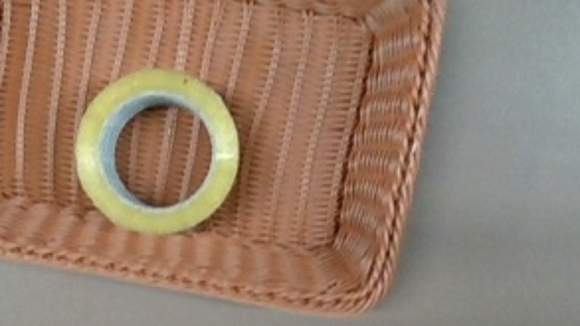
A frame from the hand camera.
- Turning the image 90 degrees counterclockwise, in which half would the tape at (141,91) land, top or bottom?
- Bottom.
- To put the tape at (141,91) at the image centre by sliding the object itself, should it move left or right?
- Right.
